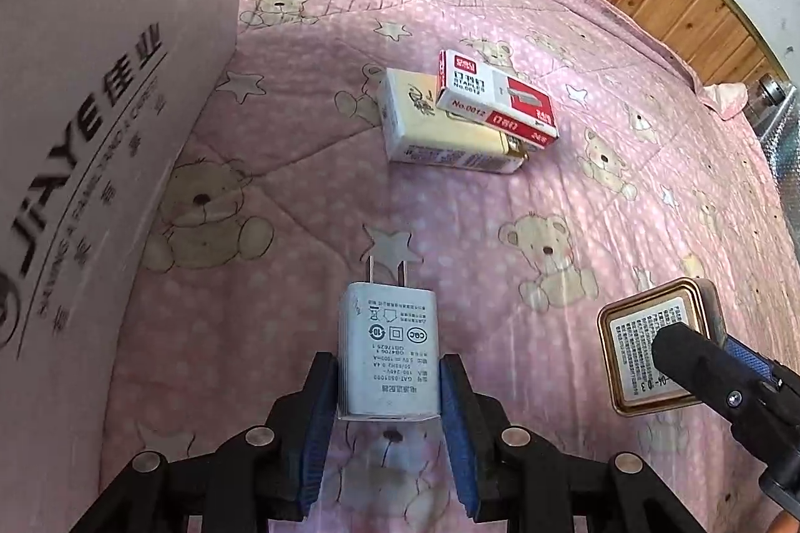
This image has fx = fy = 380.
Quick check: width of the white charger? 0.031 m.
